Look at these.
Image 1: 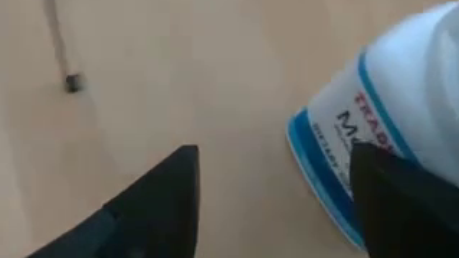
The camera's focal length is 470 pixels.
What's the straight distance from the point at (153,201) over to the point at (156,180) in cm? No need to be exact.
1 centimeter

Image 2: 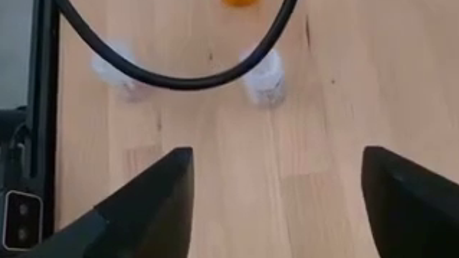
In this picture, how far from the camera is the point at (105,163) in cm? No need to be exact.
41 centimeters

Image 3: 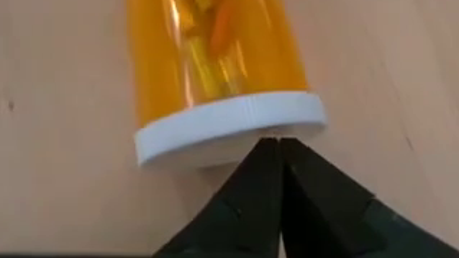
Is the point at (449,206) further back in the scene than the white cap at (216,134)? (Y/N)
Y

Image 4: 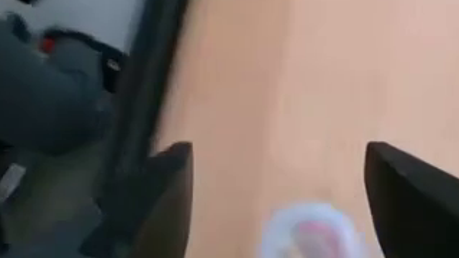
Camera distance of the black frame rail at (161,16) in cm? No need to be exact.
24 centimeters

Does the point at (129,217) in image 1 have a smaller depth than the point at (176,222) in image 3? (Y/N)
Y

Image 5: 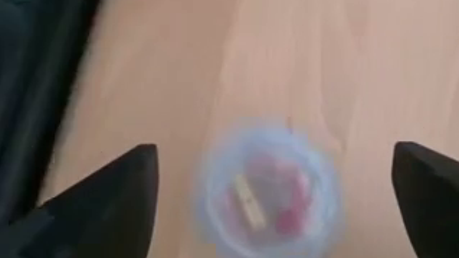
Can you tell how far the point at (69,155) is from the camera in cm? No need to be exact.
17 centimeters

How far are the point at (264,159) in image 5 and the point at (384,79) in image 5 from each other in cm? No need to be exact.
5 centimeters

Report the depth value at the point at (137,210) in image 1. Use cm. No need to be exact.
7 centimeters

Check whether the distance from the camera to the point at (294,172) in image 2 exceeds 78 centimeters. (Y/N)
N

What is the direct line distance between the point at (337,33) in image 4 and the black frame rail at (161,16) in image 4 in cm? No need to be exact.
9 centimeters

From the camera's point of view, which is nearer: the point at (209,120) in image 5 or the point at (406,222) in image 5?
the point at (406,222) in image 5

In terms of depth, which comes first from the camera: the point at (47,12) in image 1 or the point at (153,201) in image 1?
the point at (153,201) in image 1

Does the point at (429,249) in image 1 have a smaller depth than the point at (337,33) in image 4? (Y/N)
Y

